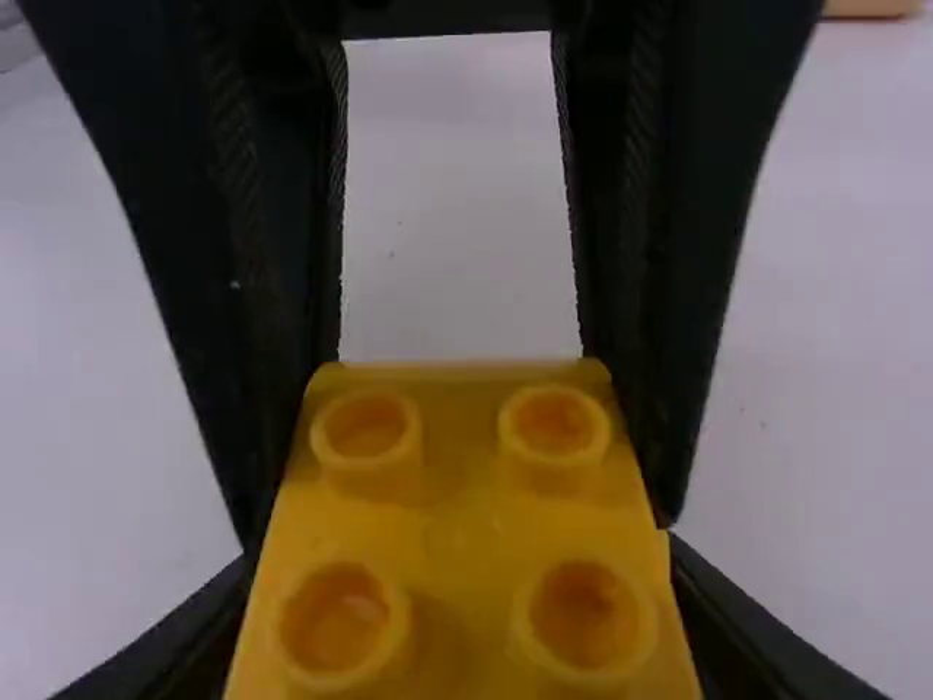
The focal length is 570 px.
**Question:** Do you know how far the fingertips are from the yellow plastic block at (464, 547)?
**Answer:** The yellow plastic block at (464, 547) is 1.9 in away.

